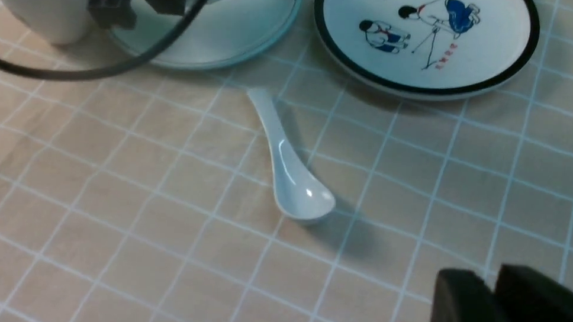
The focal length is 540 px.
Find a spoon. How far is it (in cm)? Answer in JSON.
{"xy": [305, 200], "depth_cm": 40.1}
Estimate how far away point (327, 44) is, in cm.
45.0
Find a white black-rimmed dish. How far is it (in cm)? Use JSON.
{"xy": [427, 14], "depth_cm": 49.6}
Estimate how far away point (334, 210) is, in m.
0.399
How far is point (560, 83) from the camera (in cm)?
45.9
